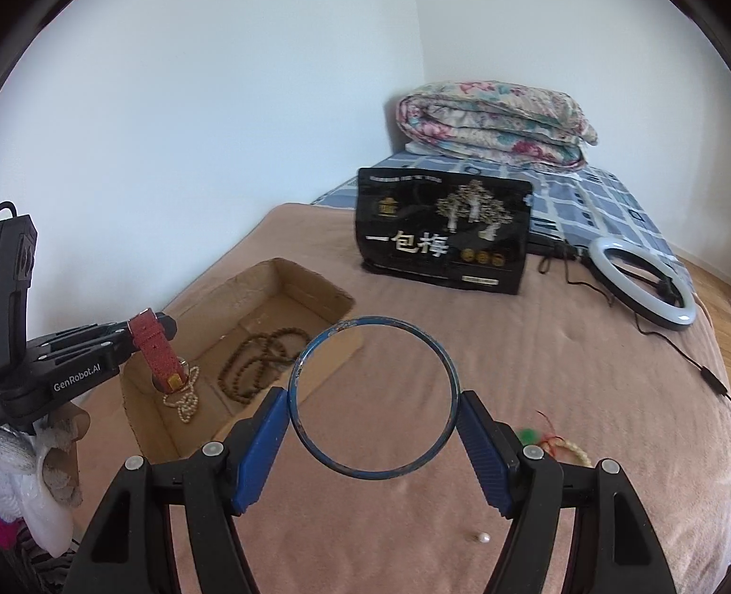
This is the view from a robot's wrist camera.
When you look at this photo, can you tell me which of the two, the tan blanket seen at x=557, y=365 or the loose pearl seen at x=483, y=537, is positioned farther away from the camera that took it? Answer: tan blanket
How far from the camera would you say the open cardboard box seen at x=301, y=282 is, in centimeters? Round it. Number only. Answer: 36
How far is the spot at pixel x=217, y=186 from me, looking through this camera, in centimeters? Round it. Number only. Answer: 49
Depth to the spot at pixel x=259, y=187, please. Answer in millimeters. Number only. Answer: 587
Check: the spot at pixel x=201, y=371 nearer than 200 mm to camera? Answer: No.
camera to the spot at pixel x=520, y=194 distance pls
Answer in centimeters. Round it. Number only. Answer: 31
